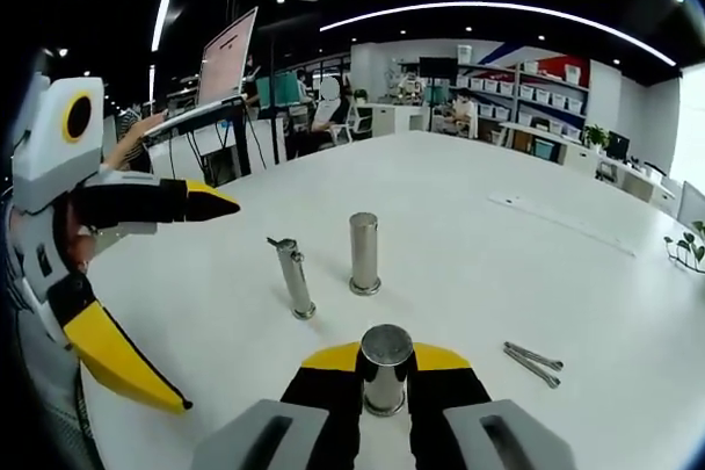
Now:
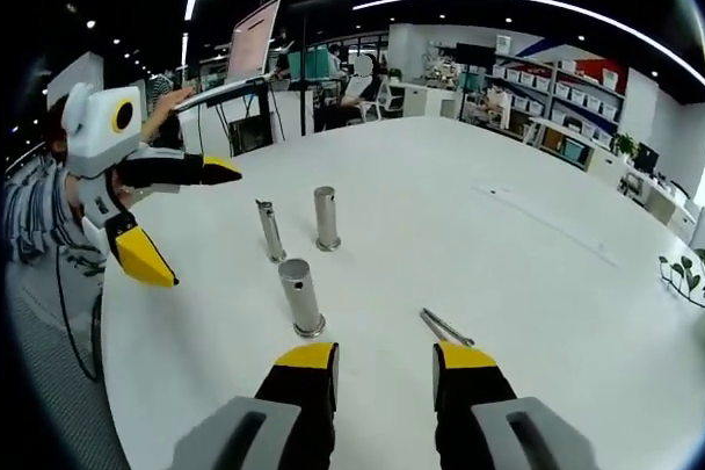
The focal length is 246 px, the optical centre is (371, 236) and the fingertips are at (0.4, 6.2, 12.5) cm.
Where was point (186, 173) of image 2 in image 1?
[164, 206]
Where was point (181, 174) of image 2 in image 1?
[158, 208]
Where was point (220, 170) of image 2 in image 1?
[211, 200]
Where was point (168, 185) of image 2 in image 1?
[141, 223]
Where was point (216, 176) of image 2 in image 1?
[204, 210]
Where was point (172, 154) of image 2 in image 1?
[144, 180]
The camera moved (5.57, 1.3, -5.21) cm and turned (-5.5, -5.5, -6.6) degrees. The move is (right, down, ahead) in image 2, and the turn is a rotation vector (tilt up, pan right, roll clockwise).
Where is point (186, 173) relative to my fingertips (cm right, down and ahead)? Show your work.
In image 1: (164, 206)
Lens distortion: too large to triangulate
Depth by eye ≈ 18.5 cm
Right of the camera ≈ -18.2 cm
Down from the camera ≈ -6.2 cm
Offset = (right, down, depth) - fingertips = (-18.2, -6.2, 18.5) - (0.4, 6.2, 12.5) = (-18.6, -12.4, 6.0) cm
Is that point where the fingertips would close? no
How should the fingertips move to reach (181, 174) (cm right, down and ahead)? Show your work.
In image 1: (158, 208)
Lens distortion: too large to triangulate
Depth by eye ≈ 18.2 cm
Right of the camera ≈ -18.7 cm
Down from the camera ≈ -6.1 cm
Offset = (right, down, depth) - fingertips = (-18.7, -6.1, 18.2) - (0.4, 6.2, 12.5) = (-19.1, -12.3, 5.7) cm
Is that point where the fingertips would close? no
